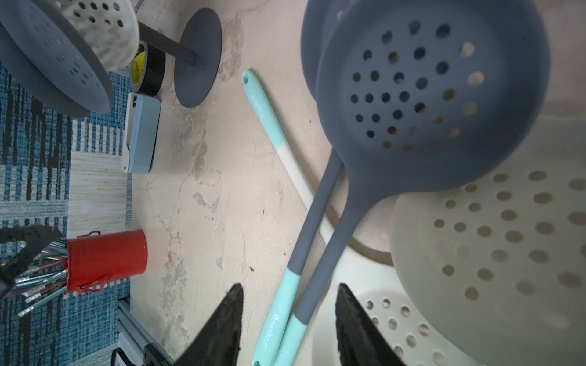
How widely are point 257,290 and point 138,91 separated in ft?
1.39

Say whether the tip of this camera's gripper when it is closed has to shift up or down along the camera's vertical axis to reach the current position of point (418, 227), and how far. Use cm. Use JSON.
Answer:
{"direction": "up", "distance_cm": 2.3}

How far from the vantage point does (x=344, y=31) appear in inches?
4.50

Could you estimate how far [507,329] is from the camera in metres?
0.08

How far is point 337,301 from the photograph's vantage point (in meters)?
0.09

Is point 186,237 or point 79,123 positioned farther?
point 79,123

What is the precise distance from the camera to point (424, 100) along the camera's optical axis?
0.364 feet

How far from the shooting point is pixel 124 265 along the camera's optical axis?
1.338ft

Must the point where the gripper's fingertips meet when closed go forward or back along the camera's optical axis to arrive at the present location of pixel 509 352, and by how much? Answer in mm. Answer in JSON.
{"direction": "back", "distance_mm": 19}

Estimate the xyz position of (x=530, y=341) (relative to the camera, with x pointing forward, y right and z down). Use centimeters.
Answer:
(7.6, 8.9, 5.6)

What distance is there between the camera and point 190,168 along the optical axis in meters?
0.33

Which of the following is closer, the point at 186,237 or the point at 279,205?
the point at 279,205

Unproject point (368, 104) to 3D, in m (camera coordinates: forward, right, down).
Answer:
(0.135, 0.052, -0.047)

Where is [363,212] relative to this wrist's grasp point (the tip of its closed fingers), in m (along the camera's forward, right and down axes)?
(0.056, 0.053, -0.029)

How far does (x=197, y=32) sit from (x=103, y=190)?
0.47 meters

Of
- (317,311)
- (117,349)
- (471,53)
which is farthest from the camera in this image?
(117,349)

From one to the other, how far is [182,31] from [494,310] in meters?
0.49

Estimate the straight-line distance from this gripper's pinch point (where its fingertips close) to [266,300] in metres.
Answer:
0.15

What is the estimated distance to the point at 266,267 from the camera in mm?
227

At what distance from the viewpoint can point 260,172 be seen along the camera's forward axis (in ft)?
0.77

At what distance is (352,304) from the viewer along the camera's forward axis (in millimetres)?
80

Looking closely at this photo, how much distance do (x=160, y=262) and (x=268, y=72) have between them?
0.38 m

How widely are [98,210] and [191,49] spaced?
0.47 m

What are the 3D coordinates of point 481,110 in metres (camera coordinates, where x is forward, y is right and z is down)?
(0.095, 0.089, -0.031)

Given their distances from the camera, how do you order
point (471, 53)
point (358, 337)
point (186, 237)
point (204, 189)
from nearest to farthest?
point (358, 337) → point (471, 53) → point (204, 189) → point (186, 237)

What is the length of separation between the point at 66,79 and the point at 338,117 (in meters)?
0.28
